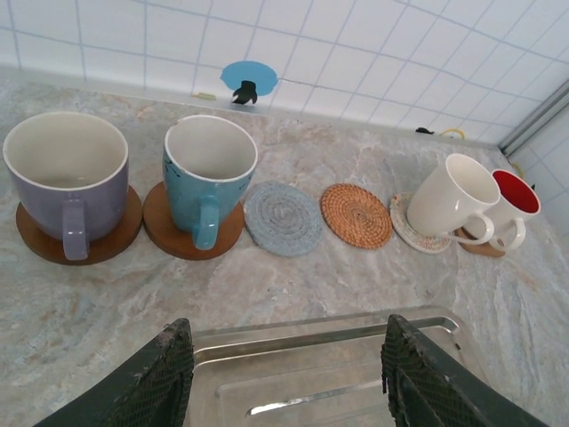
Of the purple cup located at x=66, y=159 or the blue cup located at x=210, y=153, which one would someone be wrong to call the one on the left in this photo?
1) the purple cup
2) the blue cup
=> 2
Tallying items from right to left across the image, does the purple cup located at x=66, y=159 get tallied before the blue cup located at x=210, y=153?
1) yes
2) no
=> 2
